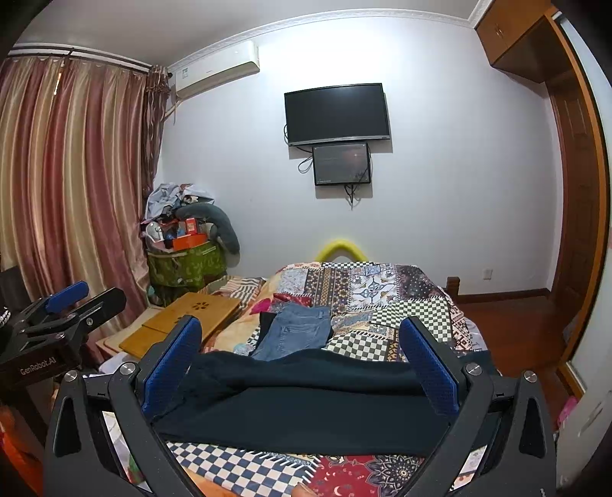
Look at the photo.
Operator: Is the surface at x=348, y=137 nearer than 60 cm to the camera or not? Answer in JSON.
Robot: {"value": false}
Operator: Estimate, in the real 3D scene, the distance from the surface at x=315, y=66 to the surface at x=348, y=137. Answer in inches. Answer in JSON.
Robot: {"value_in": 26.5}
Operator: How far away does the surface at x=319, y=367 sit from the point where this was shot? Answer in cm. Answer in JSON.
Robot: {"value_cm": 46.1}
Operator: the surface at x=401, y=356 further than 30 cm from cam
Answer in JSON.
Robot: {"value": true}
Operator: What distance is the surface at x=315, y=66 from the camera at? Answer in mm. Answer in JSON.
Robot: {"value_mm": 1385}
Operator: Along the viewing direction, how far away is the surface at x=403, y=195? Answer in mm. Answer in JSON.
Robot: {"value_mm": 1526}
